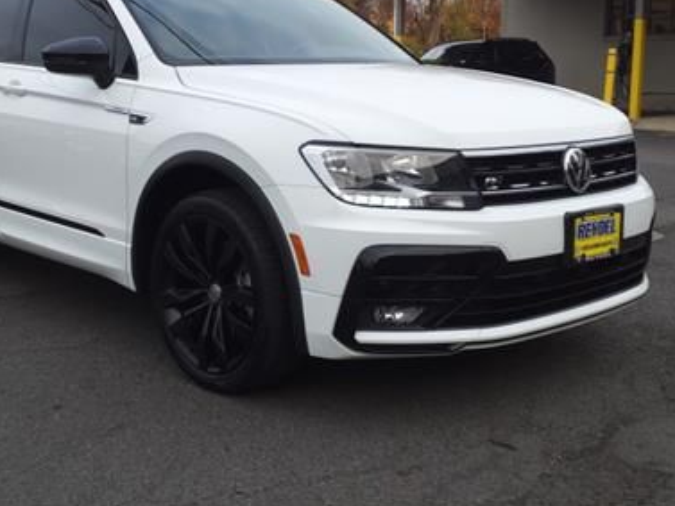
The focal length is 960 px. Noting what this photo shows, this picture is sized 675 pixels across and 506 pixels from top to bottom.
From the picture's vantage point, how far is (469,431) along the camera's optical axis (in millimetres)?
3602

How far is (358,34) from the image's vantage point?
16.8 feet

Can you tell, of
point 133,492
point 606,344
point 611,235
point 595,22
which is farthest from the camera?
point 595,22

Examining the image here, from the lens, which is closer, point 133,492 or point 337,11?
point 133,492

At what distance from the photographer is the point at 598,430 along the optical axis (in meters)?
3.64

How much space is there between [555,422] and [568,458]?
0.31 metres

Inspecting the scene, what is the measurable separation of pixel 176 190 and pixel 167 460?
1183 millimetres

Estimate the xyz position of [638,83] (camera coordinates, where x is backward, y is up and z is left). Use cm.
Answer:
(-1872, 325, -569)

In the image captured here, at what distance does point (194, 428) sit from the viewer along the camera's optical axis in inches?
143

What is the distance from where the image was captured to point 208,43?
4.28m

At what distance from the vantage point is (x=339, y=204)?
3324mm

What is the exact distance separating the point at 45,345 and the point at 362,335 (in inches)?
76.0

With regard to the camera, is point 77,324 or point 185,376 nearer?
point 185,376

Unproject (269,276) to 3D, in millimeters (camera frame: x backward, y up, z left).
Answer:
(-3541, -85, 252)

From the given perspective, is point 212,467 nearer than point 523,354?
Yes

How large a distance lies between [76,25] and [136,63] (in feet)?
2.26

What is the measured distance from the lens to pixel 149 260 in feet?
13.6

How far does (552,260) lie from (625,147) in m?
0.83

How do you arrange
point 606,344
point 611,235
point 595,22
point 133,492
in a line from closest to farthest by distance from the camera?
1. point 133,492
2. point 611,235
3. point 606,344
4. point 595,22

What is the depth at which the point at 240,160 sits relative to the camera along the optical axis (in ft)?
11.8

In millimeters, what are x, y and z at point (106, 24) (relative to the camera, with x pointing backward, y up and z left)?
(-4398, 1077, 1083)

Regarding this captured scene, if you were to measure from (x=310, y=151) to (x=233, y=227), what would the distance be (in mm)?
472

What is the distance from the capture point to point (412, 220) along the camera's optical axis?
10.9ft
